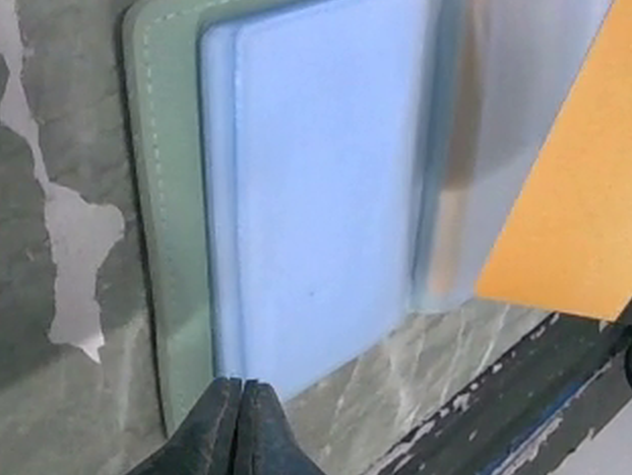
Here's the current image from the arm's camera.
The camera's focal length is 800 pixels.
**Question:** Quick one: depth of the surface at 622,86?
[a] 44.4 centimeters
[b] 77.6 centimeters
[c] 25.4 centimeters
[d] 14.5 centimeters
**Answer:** [d]

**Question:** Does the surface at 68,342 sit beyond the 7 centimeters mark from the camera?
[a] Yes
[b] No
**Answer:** [a]

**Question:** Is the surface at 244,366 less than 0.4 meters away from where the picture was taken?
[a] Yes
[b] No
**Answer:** [a]

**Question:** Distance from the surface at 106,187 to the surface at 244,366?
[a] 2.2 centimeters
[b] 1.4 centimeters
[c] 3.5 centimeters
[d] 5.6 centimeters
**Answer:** [d]

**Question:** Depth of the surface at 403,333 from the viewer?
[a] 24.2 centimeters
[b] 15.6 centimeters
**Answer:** [a]

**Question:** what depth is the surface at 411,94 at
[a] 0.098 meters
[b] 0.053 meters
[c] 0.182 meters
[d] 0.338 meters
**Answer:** [c]

